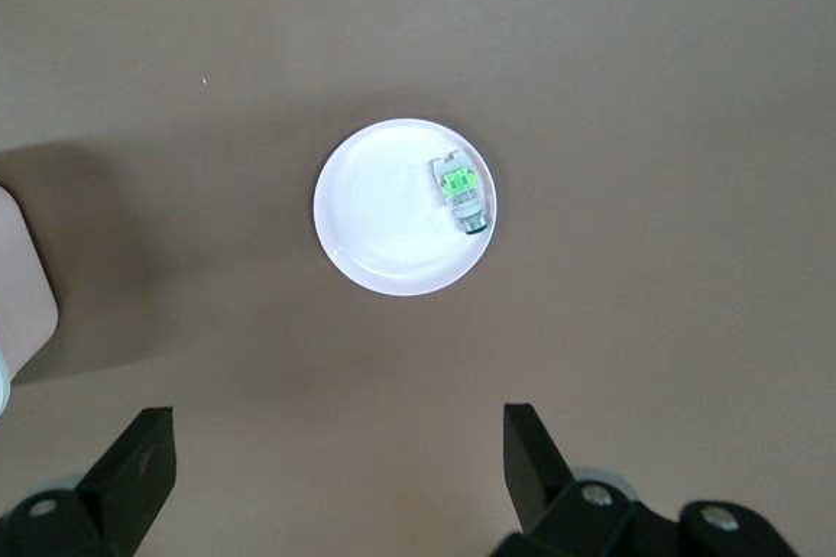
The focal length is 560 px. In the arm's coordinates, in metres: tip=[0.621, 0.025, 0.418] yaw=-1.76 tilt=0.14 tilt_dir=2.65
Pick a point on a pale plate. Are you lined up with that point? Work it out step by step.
Pale plate: at (388, 227)
Where the gripper would land: (378, 168)
Error right in the picture ≈ 0.010 m
Error up in the picture ≈ -0.062 m
Picture right, in the arm's axes = (cos(yaw), sin(yaw)) = (cos(-1.76), sin(-1.76)) = (-0.188, -0.982)
Picture up, in the arm's axes = (-sin(yaw), cos(yaw)) = (0.982, -0.188)
Move = error right × picture right + error up × picture up = 0.010 × (-0.188, -0.982) + (-0.062) × (0.982, -0.188) = (-0.063, 0.002) m
Target = tip + move = (0.621, 0.025) + (-0.063, 0.002) = (0.558, 0.027) m
Distance to move = √((-0.063)² + 0.002²) = 0.063 m
Lined up (within 0.02 m)? 0.063 ≥ 0.02, so no
